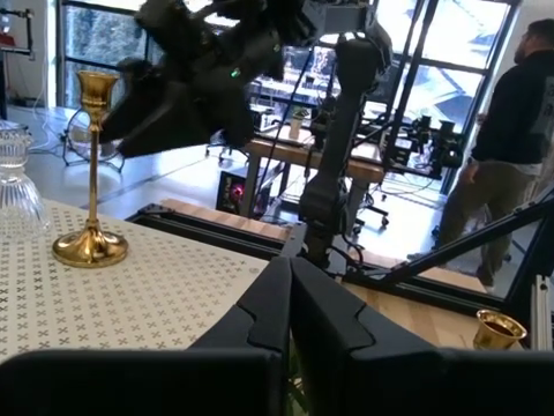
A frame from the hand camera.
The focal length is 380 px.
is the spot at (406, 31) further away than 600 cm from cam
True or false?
False.
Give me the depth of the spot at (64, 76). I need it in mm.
4714 mm.
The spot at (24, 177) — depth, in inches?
13.7 in.
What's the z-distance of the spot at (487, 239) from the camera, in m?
0.655 m.
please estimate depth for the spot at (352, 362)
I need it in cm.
5.6 cm.
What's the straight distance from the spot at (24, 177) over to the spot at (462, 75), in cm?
421.2 cm.
